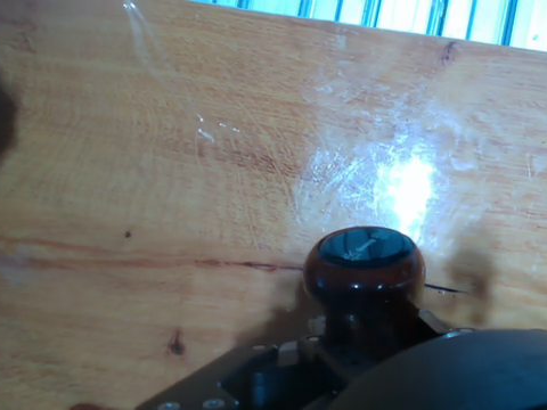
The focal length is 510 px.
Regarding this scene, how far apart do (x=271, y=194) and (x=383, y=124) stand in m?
0.091

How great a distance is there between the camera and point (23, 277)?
38.5 centimetres

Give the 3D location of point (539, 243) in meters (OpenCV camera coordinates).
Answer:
(0.173, 0.025, 0.333)

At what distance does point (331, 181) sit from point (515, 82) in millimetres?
138

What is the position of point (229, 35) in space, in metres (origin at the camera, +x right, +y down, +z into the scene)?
(-0.032, -0.122, 0.373)

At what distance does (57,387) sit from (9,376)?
0.038 metres

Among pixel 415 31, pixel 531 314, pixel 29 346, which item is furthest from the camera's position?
pixel 29 346

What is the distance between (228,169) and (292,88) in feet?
0.239

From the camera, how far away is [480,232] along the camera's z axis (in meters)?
0.339

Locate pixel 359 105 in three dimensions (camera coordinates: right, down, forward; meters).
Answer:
(0.060, -0.069, 0.356)

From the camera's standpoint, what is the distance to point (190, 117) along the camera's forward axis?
37.3 centimetres

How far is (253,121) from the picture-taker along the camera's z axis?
1.202 ft

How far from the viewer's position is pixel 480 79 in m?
0.345

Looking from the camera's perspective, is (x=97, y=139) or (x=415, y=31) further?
(x=97, y=139)

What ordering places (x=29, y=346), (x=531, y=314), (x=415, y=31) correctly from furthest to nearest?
(x=29, y=346)
(x=415, y=31)
(x=531, y=314)

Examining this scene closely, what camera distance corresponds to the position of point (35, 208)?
386mm

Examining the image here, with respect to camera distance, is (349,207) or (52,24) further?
(52,24)

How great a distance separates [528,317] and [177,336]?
23.6 centimetres

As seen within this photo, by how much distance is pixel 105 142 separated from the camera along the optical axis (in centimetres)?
38.2

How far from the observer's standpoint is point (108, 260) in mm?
376

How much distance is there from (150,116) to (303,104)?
11.2cm

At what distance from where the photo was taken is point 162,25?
38.1 centimetres

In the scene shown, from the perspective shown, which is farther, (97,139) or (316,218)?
(97,139)
